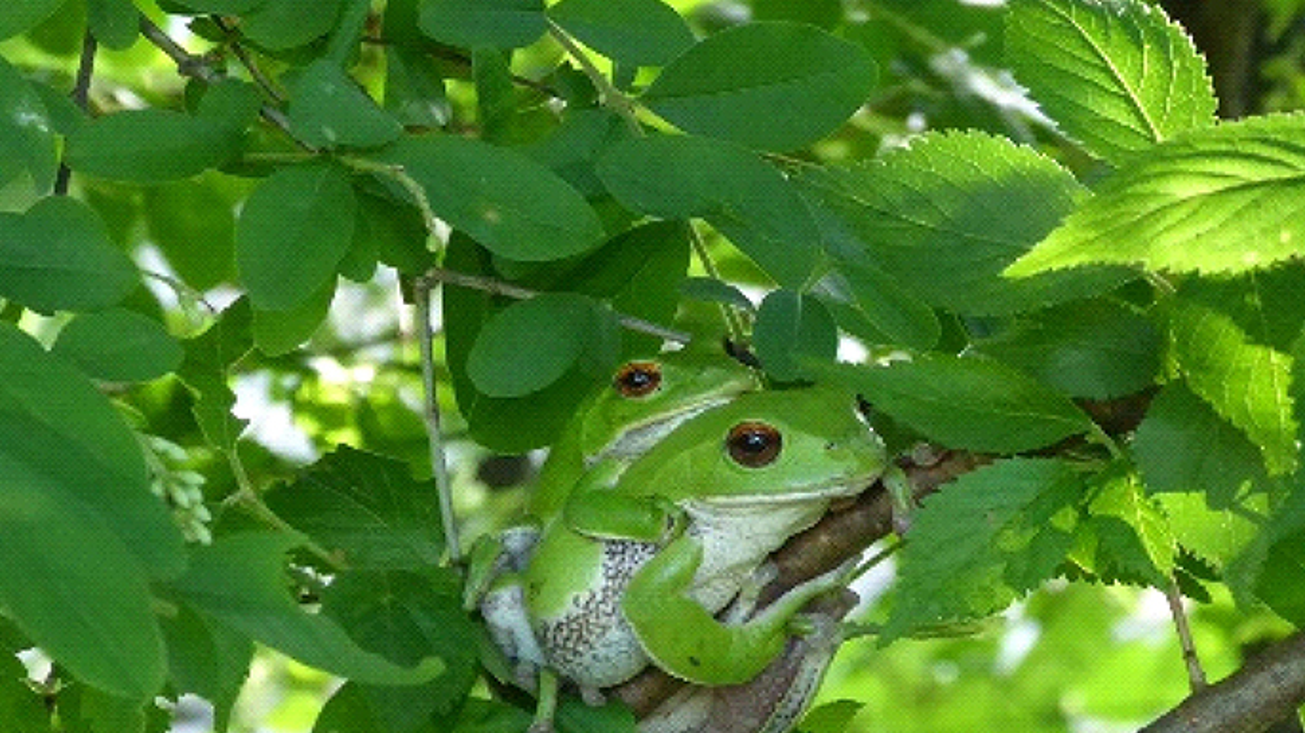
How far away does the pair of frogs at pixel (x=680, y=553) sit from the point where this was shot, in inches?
about 21.3 in
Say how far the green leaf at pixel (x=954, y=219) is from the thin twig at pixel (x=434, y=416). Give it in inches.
about 4.0 in
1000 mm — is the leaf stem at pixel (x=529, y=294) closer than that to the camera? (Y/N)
Y
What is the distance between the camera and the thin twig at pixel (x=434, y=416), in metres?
about 0.576 m
